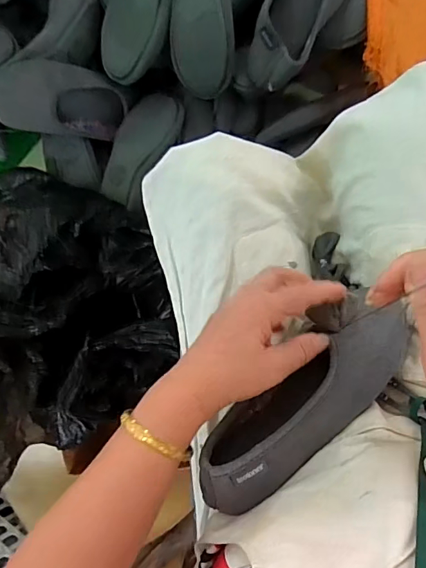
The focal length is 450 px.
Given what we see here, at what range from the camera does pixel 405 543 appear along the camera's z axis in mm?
210

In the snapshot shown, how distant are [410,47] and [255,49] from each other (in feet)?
0.736

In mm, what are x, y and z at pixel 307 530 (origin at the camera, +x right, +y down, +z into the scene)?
(58, 151, 248)

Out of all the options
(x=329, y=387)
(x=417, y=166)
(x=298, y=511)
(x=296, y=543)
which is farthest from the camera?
(x=417, y=166)

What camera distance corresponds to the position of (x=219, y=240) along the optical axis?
43.0cm

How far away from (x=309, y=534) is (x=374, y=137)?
336mm

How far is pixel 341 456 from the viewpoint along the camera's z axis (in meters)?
0.320

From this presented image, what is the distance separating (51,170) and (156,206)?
44.0 cm

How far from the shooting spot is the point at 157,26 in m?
0.738

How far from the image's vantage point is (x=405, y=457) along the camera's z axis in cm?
27.9

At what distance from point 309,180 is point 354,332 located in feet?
0.681

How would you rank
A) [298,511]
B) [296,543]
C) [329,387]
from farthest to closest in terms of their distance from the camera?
[329,387] > [298,511] > [296,543]

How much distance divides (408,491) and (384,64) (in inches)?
24.31

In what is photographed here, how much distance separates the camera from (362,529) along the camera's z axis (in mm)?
231

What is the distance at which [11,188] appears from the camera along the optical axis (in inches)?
31.33

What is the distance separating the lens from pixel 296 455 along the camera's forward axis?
338 millimetres

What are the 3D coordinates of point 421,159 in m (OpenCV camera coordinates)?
(0.189, -0.109, 0.394)

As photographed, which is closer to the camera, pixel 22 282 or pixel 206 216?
pixel 206 216

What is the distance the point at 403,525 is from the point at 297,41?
2.280ft

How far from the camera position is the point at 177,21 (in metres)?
0.732

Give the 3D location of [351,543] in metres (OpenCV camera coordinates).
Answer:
(0.077, 0.146, 0.223)

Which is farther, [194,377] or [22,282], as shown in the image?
[22,282]

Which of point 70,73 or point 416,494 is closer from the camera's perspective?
point 416,494
